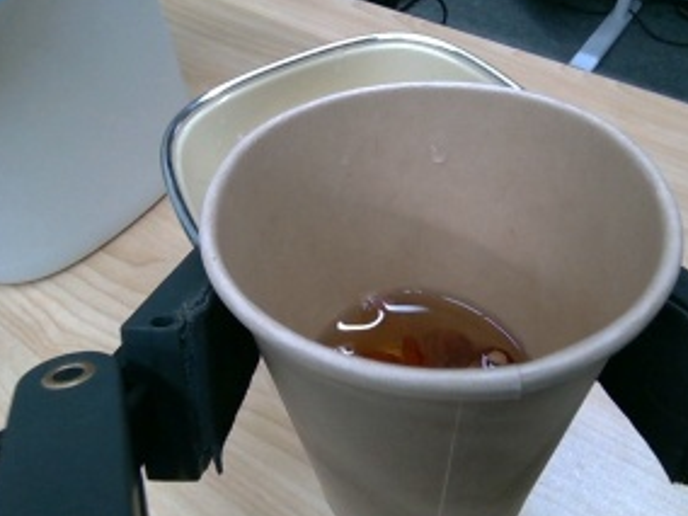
### Would you say the paper cup at (437, 301) is behind the spot at pixel (151, 323), depth-wise, from the camera's view?
1: Yes 2: No
1

### Which is farther out, the spot at pixel (260, 226) or the spot at pixel (146, 335)?
1: the spot at pixel (260, 226) 2: the spot at pixel (146, 335)
1

### How much more distant from the viewpoint is the spot at pixel (461, 325) than the spot at pixel (311, 219)?
1: 2.2 cm 2: 0.6 cm 3: 1.2 cm
1

